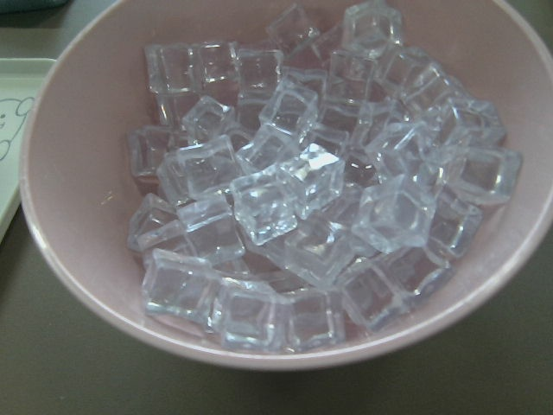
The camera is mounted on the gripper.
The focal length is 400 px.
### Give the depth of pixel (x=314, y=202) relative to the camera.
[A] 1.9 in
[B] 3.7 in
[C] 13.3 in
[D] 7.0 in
[D] 7.0 in

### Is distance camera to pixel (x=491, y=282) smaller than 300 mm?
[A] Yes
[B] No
[A] Yes

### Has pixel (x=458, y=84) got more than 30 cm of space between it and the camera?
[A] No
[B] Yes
[A] No

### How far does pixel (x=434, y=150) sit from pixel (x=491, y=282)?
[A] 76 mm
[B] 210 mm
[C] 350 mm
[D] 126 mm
[A] 76 mm

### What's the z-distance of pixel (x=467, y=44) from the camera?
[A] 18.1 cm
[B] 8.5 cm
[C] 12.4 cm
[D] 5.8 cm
[A] 18.1 cm

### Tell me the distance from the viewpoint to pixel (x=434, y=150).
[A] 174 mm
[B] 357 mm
[A] 174 mm

